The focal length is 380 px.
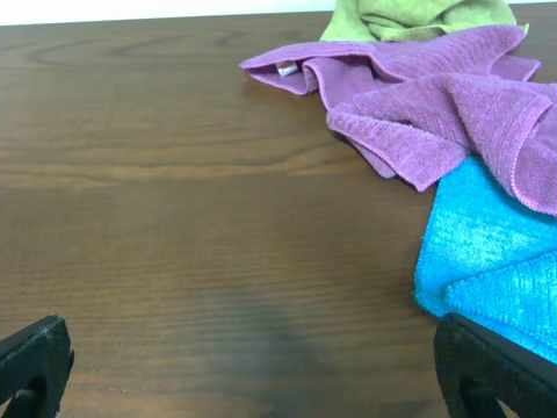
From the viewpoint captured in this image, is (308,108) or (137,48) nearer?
(308,108)

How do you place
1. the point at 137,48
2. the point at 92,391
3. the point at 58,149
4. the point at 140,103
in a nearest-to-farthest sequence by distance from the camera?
the point at 92,391 < the point at 58,149 < the point at 140,103 < the point at 137,48

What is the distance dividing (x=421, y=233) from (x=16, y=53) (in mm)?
514

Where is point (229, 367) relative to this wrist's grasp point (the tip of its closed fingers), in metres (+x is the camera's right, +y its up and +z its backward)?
(-0.020, -0.056, -0.118)

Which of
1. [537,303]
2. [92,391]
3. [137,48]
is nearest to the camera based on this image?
[92,391]

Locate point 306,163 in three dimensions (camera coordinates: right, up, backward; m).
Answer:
(0.024, 0.040, -0.333)

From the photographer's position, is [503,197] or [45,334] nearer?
[45,334]

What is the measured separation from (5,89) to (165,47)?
193 mm

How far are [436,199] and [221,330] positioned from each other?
0.191 meters

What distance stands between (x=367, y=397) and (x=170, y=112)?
0.307 meters

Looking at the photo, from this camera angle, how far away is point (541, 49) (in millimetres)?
492

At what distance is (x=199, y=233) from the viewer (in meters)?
0.275

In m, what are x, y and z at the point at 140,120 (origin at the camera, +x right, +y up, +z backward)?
(-0.138, 0.089, -0.365)

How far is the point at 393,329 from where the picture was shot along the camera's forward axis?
23.5 centimetres

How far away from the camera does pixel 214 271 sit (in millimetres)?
255

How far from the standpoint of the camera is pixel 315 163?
0.333 m

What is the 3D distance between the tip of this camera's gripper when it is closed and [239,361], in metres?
0.133

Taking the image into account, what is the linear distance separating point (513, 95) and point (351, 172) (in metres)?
0.127

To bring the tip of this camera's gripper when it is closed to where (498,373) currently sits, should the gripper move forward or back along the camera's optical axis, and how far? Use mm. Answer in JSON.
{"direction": "back", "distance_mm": 18}

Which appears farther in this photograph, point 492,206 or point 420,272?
point 492,206

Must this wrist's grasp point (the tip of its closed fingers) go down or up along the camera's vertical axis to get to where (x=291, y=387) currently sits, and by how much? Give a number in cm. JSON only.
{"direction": "down", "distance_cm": 6.4}

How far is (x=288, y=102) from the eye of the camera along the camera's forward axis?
39.5cm

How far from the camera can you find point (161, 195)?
29.9 cm

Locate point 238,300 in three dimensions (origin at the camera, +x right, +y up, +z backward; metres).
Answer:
(-0.026, -0.059, -0.242)

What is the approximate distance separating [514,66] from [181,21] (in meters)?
0.423

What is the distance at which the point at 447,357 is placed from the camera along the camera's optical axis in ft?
0.310

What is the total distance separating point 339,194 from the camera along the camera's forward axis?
30.9 centimetres
